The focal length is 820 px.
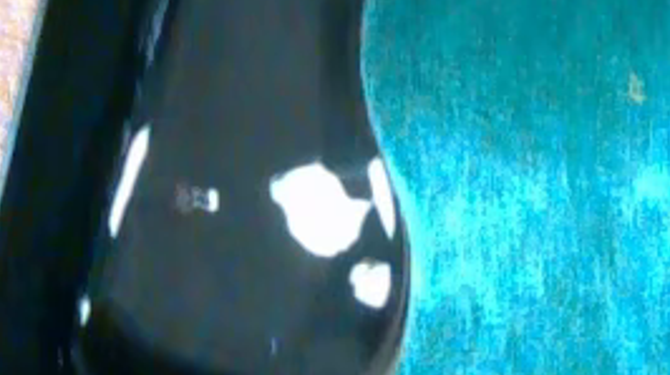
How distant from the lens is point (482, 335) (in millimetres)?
172

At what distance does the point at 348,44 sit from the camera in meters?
0.16

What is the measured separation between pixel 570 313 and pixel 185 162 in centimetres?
8.4

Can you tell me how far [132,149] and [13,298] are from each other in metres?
0.03

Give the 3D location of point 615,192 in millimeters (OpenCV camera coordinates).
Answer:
(55, 1, 155)

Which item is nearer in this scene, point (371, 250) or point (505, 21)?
point (505, 21)

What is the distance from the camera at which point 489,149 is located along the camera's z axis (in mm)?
157

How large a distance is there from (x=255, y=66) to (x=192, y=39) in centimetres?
1.3

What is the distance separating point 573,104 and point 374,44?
3.9cm

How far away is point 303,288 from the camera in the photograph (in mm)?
176

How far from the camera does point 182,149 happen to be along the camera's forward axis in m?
0.17

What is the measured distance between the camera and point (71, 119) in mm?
149

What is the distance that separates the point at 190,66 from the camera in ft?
0.53

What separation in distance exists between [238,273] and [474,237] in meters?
0.05

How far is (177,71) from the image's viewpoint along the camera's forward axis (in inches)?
6.42

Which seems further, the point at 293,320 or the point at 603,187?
the point at 293,320

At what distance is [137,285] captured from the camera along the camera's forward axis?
18.2cm

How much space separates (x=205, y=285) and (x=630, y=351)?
91 mm

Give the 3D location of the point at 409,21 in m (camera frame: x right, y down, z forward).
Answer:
(0.014, -0.031, 0.151)

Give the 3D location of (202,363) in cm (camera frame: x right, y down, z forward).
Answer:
(-2.7, 3.8, 18.6)
